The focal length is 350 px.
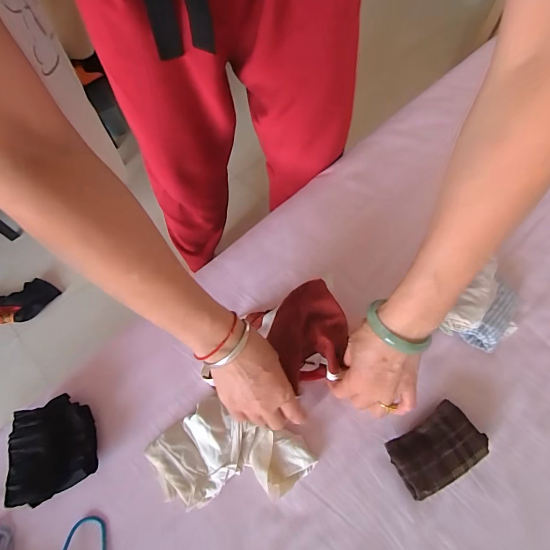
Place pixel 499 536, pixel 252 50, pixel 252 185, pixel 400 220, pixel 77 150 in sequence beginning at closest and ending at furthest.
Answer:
pixel 77 150 < pixel 499 536 < pixel 252 50 < pixel 400 220 < pixel 252 185

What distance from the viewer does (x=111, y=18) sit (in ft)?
1.345

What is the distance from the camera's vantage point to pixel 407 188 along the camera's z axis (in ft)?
1.897

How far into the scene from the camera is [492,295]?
1.531 ft

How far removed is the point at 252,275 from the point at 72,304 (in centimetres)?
68.0

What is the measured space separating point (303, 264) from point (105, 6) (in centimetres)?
39.7

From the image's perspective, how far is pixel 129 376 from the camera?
456 mm

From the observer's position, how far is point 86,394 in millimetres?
438

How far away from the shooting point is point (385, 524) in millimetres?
392

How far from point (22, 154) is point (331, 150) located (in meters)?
0.492

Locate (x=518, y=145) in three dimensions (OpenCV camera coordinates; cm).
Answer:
(15.5, -8.2, 22.0)

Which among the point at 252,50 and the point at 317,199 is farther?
the point at 317,199

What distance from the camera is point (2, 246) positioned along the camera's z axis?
3.409 ft

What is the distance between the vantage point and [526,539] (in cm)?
38.2

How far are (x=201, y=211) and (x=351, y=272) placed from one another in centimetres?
37.2

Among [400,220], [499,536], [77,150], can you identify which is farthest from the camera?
[400,220]

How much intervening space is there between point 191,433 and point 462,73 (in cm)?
77.6

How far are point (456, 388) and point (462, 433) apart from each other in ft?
0.218

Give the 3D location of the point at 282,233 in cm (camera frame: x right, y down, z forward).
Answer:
(1.2, -6.5, 54.4)

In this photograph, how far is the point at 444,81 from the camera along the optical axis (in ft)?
2.202

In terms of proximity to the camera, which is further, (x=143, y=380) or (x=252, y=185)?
(x=252, y=185)

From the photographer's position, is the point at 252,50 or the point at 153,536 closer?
the point at 153,536

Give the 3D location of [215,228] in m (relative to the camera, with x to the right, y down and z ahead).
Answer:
(-0.147, -0.115, 0.852)
